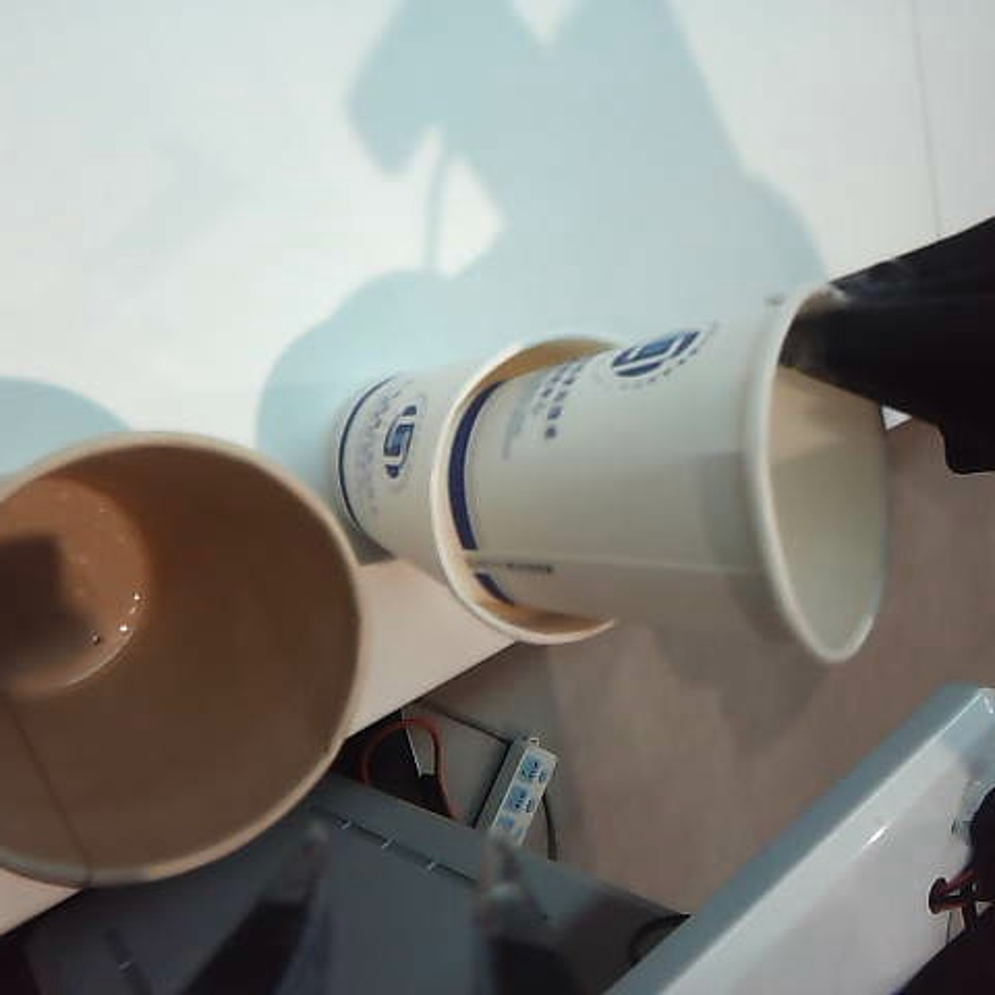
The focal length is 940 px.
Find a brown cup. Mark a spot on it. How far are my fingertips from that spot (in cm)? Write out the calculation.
Where the fingertips would meet: pixel (406, 877), depth ~ 9.5 cm
Brown cup: pixel (129, 662), depth ~ 23.9 cm
Ahead = object depth - fingertip depth = 23.9 - 9.5 = 14.4 cm
Right of the fingertips ~ -8.4 cm
Down from the fingertips ~ 0.3 cm
Distance = sqrt(ahead**2 + right**2 + down**2) = sqrt(14.4**2 + (-8.4)**2 + 0.3**2) = 16.7 cm
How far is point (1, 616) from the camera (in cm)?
22.6
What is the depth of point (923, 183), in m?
0.468
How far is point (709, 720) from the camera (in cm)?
158.4
